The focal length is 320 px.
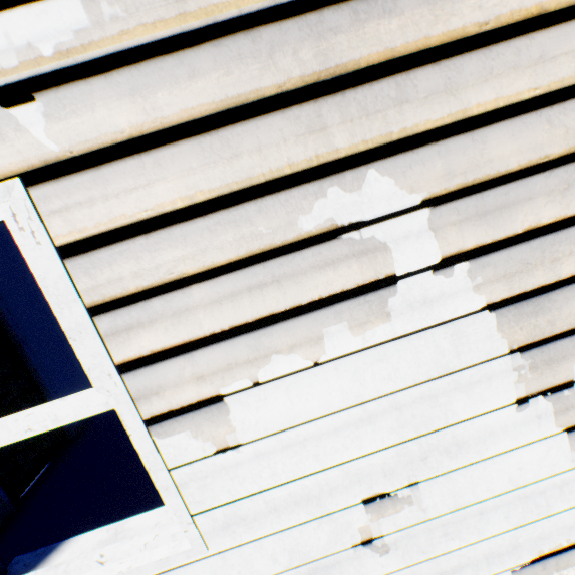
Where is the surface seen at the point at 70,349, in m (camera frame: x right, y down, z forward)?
(-3.41, 0.97, 5.23)

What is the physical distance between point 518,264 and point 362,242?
626 mm

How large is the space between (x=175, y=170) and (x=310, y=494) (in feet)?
4.57

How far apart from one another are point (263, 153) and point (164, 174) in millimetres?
326

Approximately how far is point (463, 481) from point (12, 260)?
5.80 metres

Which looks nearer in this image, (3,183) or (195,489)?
(3,183)

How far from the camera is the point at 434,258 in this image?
117cm

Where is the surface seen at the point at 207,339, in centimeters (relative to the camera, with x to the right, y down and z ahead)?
(-29, 19, 119)

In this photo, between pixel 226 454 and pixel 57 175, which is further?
pixel 226 454

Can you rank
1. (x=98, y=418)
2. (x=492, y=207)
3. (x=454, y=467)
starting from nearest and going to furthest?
(x=492, y=207) → (x=454, y=467) → (x=98, y=418)

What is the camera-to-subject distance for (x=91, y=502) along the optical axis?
338cm

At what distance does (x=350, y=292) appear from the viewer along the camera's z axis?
118cm

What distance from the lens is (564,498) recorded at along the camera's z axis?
4.98 ft

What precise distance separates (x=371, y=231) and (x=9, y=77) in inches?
46.9

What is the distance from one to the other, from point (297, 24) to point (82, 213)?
0.89 metres

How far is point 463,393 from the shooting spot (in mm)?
1329

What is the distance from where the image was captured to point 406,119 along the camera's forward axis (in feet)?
3.42

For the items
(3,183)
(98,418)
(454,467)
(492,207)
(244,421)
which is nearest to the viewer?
(3,183)

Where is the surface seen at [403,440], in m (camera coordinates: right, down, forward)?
(0.50, 0.65, 1.36)

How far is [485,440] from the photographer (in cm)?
140

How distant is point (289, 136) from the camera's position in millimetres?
1034

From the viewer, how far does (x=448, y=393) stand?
1.32m

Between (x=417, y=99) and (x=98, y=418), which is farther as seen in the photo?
(x=98, y=418)
